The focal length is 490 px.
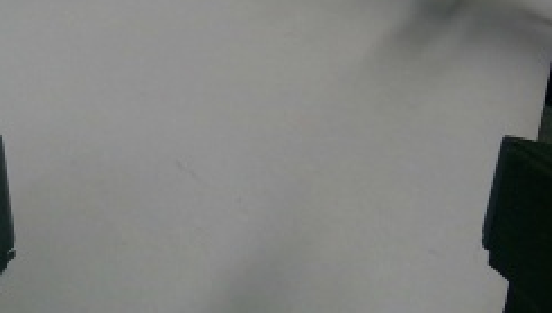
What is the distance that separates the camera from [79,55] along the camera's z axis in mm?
222

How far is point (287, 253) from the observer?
0.19 m

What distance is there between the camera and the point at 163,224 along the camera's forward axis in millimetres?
181

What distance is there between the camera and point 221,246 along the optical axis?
18.4 cm

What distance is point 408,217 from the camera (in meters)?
0.23

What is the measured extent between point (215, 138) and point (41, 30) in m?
0.10

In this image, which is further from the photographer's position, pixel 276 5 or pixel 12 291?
pixel 276 5

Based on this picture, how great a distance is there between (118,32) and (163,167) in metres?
0.09

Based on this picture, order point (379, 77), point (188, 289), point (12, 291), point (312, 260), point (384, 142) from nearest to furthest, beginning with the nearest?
point (12, 291) < point (188, 289) < point (312, 260) < point (384, 142) < point (379, 77)

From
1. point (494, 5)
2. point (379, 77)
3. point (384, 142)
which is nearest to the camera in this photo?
point (384, 142)

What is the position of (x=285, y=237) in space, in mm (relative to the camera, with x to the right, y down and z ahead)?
(3, 31, 197)

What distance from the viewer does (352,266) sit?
199 mm

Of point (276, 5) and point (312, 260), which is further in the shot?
point (276, 5)

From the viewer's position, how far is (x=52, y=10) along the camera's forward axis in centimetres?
23.7

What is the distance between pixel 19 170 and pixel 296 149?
12.1cm

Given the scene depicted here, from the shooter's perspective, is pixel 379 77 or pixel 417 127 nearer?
pixel 417 127

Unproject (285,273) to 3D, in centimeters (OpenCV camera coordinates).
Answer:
(0.2, 4.3, 18.7)

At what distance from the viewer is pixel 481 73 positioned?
337mm

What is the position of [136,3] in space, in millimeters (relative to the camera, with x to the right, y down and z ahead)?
(-79, -87, 264)

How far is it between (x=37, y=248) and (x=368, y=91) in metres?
0.19

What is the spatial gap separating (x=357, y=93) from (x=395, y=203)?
0.240ft

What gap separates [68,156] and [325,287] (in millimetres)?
110

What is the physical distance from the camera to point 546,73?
36.7 centimetres
